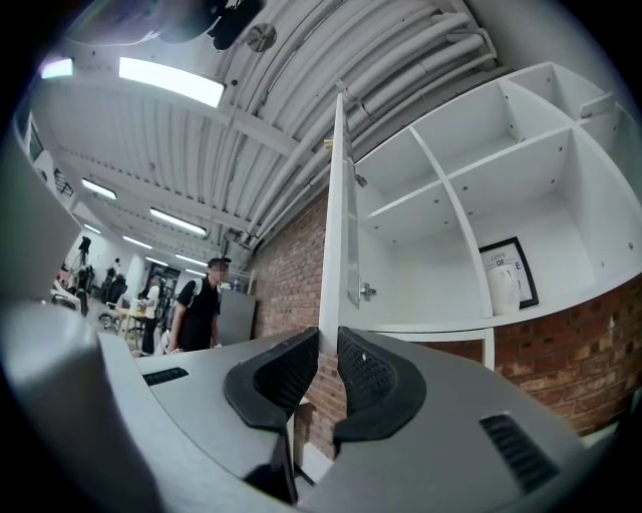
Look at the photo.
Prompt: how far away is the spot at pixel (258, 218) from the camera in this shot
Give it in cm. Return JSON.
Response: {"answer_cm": 197.2}

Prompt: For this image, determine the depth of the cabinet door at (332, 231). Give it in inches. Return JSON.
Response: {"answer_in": 5.2}

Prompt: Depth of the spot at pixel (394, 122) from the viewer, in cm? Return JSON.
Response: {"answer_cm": 87.4}

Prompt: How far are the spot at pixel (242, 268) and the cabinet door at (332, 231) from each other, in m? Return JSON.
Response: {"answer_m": 4.571}

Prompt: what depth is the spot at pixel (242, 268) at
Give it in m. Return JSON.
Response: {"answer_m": 4.003}

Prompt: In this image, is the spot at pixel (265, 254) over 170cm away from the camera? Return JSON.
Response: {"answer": true}

